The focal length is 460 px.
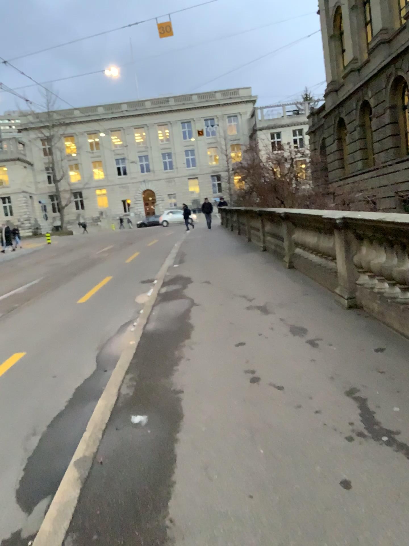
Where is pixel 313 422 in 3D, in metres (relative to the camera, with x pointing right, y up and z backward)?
(0.68, -0.96, -2.82)

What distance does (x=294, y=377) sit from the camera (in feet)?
11.5

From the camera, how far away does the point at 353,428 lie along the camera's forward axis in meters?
2.68

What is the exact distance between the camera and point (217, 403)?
3.29 metres

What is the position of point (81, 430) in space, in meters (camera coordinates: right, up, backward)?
(-0.90, -1.20, -3.34)

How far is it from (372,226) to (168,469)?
10.6ft

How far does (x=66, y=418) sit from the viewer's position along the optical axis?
142 inches

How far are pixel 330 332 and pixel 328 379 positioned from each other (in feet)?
3.57

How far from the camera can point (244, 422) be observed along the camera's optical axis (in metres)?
2.96

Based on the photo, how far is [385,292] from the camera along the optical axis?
4438 millimetres

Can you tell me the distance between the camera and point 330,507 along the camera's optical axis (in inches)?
82.2

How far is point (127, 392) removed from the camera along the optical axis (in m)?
3.73

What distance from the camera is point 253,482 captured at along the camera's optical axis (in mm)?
2348

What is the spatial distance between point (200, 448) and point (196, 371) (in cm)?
124

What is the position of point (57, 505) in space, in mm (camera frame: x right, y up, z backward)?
(-773, -1262, -2414)

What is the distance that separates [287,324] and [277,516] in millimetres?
2884
